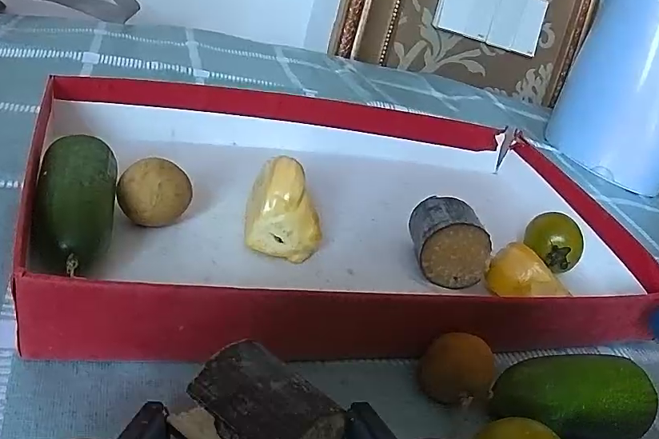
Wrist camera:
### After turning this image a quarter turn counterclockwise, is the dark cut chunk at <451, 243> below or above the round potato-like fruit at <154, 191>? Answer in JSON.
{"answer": "above"}

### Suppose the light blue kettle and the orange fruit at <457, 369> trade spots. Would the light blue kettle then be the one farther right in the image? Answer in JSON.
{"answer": "no"}

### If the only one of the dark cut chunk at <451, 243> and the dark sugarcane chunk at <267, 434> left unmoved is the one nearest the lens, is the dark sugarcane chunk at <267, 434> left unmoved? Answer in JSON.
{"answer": "yes"}

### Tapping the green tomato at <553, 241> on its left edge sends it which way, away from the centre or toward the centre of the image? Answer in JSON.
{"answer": "away from the centre"}

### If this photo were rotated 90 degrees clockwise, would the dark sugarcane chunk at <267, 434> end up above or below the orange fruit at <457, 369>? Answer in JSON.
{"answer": "above"}

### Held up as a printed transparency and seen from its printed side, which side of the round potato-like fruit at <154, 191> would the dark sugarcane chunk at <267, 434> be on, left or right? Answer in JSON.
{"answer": "right"}

